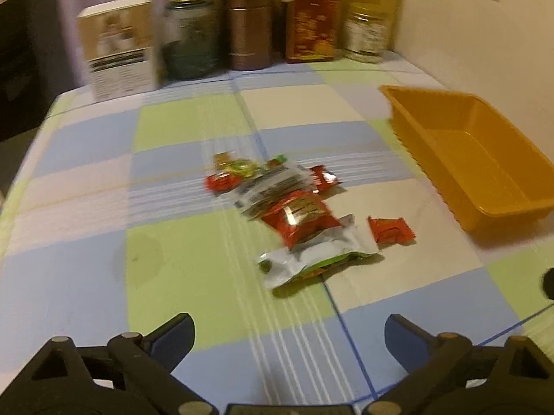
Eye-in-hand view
- If the red pack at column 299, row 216 is to end up where the red candy at column 389, row 232 is now, must it go left or right in the camera view?
- Right.
- If a box is put right beside the red candy at column 389, row 232 on its left-hand side in the picture, is it horizontally closer to the red pack than the red candy at column 389, row 232 is?
- Yes.
